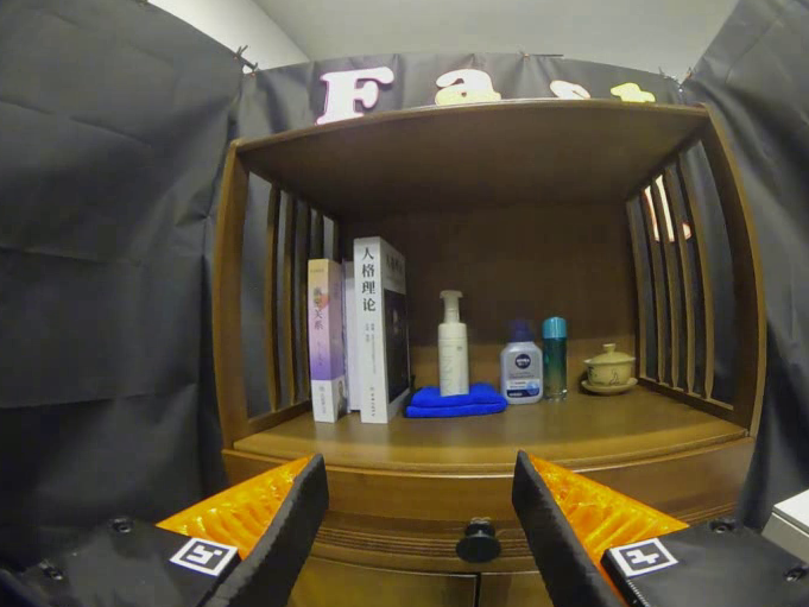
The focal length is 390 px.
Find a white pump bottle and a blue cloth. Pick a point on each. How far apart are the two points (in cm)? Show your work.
White pump bottle: at (449, 330), depth ≈ 55.2 cm
Blue cloth: at (481, 402), depth ≈ 48.5 cm
Offset in the image plane ≈ 10.9 cm
Depth offset = 55.2 − 48.5 = 6.7 cm
Straight-line distance = √(offset in the image plane² + depth offset²) = √(10.9² + 6.7²) = 12.8 cm
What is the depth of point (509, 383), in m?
0.53
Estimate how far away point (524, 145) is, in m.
0.42
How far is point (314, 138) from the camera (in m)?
0.38
